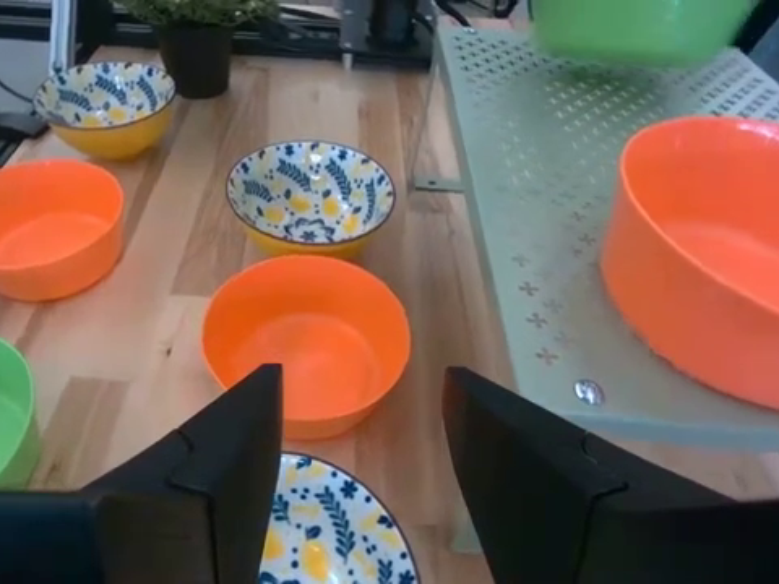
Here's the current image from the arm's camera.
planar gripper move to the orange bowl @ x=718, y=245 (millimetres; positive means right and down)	[145, -4]
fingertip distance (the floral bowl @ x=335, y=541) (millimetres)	164
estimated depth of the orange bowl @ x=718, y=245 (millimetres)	202
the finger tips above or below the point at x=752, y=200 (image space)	below
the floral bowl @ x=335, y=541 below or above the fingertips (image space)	below
